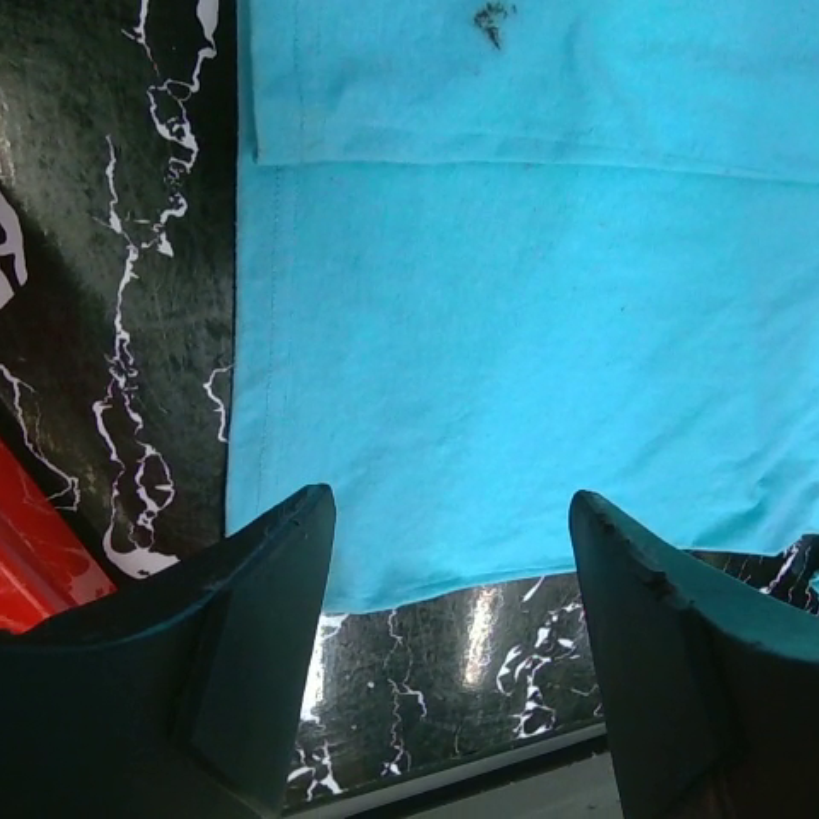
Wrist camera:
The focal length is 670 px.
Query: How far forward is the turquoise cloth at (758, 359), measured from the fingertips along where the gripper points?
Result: About 135 millimeters along the axis.
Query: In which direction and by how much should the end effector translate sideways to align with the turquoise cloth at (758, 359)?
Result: Roughly 138 millimeters right.
